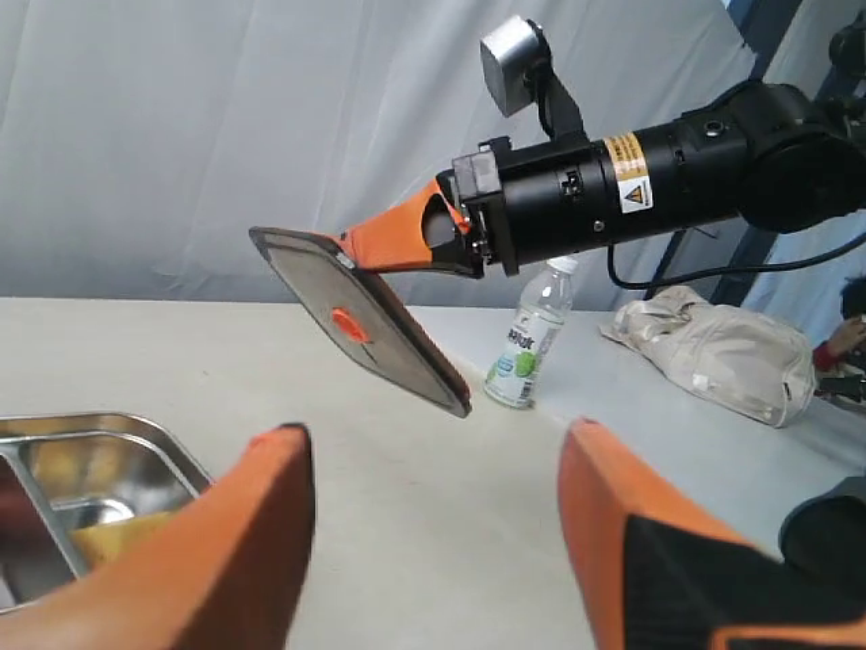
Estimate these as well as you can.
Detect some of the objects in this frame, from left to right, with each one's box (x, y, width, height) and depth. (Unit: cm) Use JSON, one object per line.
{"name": "stainless steel sink", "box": [0, 413, 210, 202], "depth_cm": 43.5}
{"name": "clear plastic bottle", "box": [484, 256, 94, 153], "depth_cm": 89.0}
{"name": "beige cloth bag", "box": [601, 286, 215, 141], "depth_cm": 135.1}

